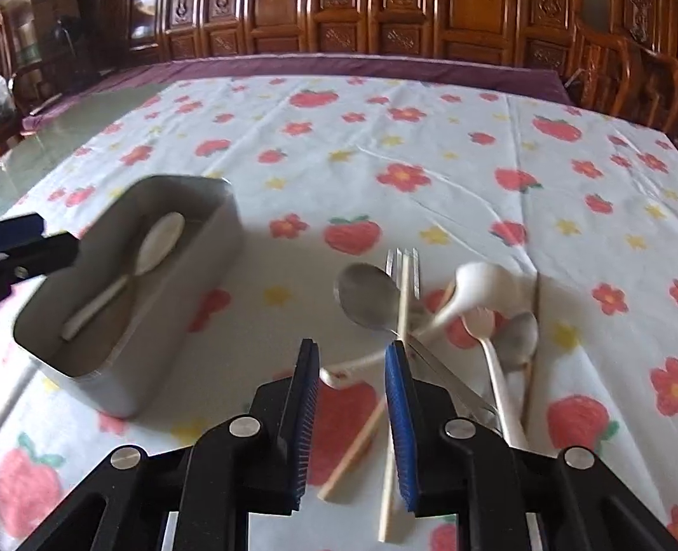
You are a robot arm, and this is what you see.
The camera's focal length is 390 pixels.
Estimate the camera's range to the spot at pixel (157, 58). Use cm. A rough figure will do.
It's roughly 142 cm from the lens.
how far away is the spot at pixel (157, 58) from the spot at pixel (171, 389)
Use cm. A rough figure will do.
About 172 cm, straight-line.
What's the z-distance of the spot at pixel (171, 389) from the camera? Use cm. A rough figure will do.
Estimated at 24 cm.
Along the viewing direction, how far away is the spot at pixel (258, 172)? Use cm. A rough figure will do.
Roughly 43 cm.
Now determine: the spot at pixel (497, 368) or the spot at pixel (253, 278), which is farther from the camera?
Probably the spot at pixel (253, 278).
What's the depth of the spot at pixel (642, 437) in this frame? Use cm. A rough figure will do.
The camera is 18 cm from the spot at pixel (642, 437).
Find the distance between the spot at pixel (72, 67) and the camera. Use cm. A rough figure will do.
Close to 132 cm.
